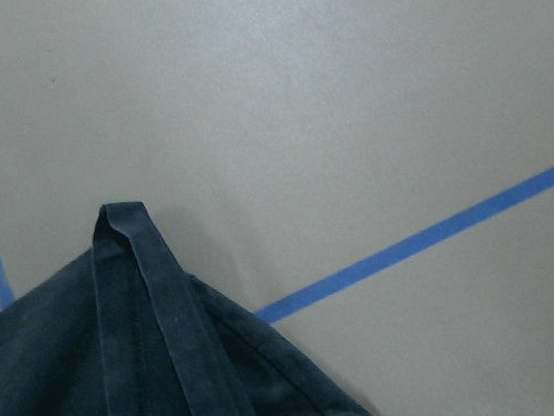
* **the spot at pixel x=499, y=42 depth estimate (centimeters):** 32.1
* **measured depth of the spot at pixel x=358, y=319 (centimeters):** 29.0
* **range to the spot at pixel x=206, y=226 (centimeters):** 29.8
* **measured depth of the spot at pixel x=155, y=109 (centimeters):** 31.2
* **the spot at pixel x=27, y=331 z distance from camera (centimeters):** 27.8
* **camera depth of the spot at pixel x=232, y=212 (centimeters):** 30.0
